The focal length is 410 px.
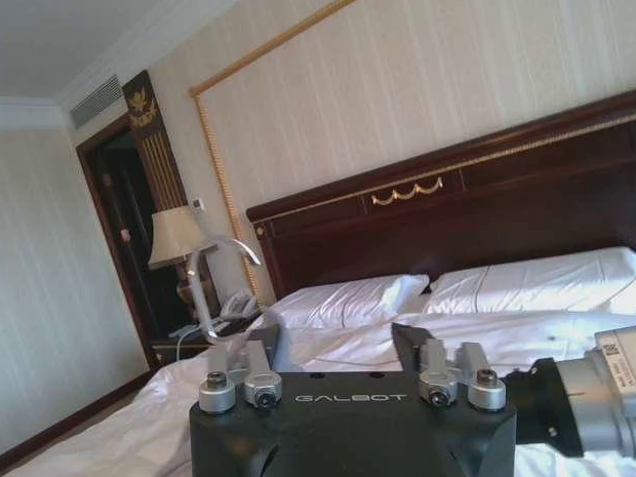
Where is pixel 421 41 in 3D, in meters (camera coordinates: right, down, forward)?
(0.446, -0.852, 1.751)

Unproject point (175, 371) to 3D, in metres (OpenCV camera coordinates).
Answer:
(-0.559, 0.526, 1.575)

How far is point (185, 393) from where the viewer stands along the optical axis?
1.466 m

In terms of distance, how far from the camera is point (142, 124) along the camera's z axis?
284.2cm

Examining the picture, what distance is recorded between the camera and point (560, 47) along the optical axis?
1.494 m

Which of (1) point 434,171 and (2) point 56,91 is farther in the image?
(2) point 56,91

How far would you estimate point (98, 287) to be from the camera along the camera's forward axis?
3.411 metres

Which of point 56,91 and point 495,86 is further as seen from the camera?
point 56,91

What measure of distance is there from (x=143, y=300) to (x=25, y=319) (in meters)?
0.883

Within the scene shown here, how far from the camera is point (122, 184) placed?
140.86 inches

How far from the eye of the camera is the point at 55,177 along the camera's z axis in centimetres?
328.5

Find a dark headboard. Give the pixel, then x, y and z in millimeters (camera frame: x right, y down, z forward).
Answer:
(500, 207), at (758, -128, 1681)

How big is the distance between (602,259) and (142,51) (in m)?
2.855

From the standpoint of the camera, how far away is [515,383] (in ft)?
1.006

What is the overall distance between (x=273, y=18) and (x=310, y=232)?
113.5 cm

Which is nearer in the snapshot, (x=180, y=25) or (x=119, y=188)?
(x=180, y=25)

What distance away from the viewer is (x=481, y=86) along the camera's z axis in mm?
1663

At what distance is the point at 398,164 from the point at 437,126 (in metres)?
0.233
